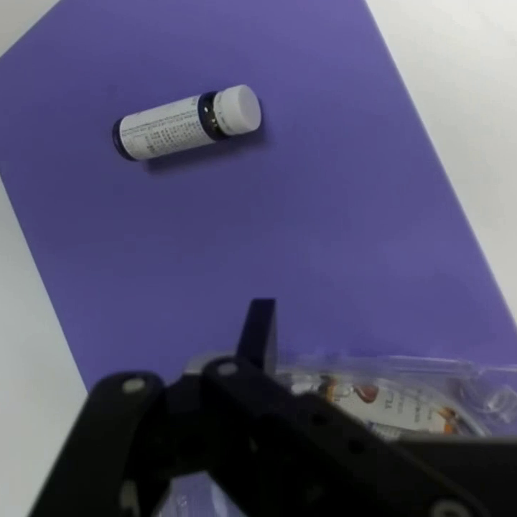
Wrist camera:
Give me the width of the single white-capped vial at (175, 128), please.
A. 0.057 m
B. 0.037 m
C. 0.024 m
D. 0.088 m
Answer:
C
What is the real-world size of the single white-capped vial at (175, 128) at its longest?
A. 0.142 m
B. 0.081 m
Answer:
B
